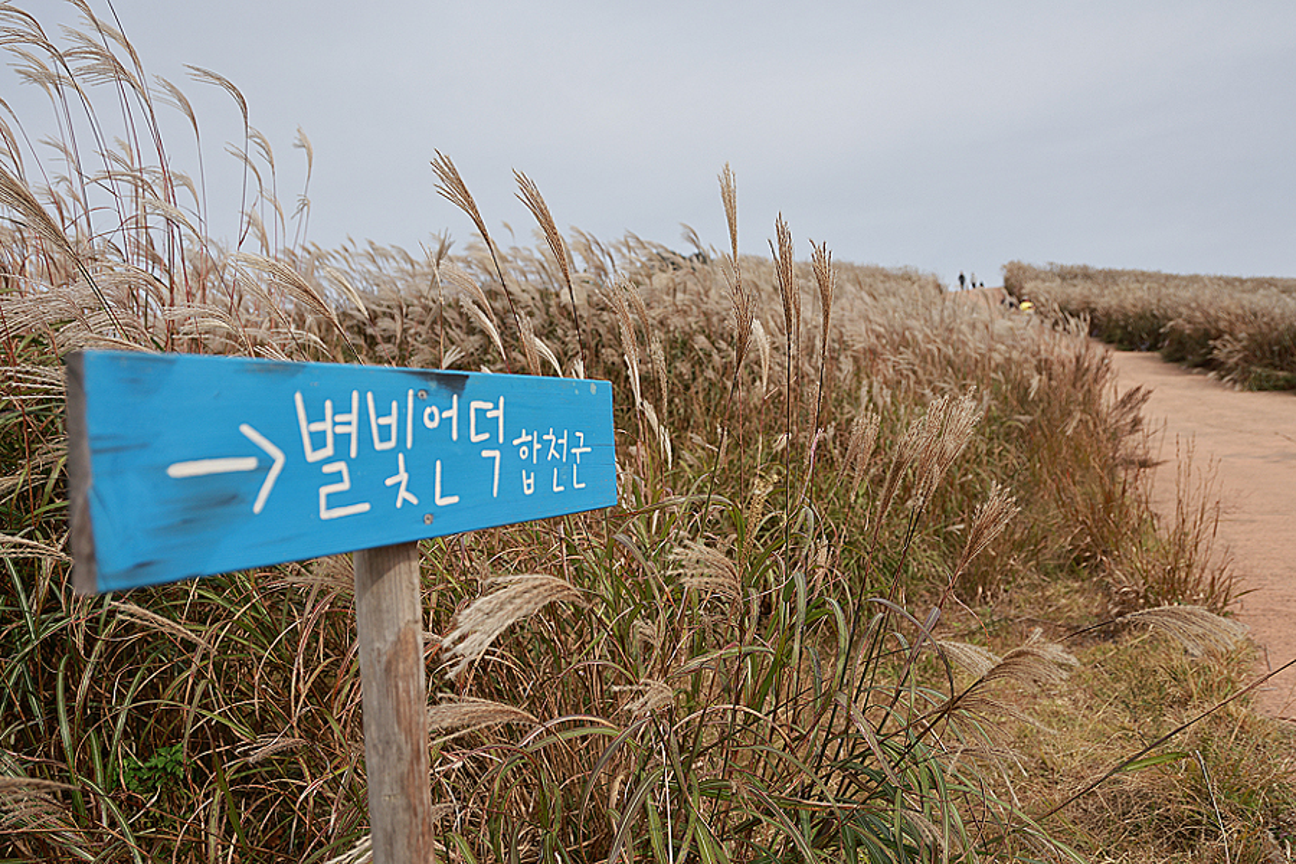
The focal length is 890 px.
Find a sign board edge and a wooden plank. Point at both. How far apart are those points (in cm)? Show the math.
Sign board edge: at (79, 481), depth ~ 77.0 cm
Wooden plank: at (310, 460), depth ~ 95.0 cm
Difference in the image plane ~ 13.2 cm
Depth difference = 95.0 - 77.0 = 18.0 cm
Straight-line distance = sqrt(difference in the image plane**2 + depth difference**2) = sqrt(13.2**2 + 18.0**2) = 22.3 cm
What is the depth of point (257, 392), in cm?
90.1
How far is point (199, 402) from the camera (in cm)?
85.0
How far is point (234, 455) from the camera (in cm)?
87.6
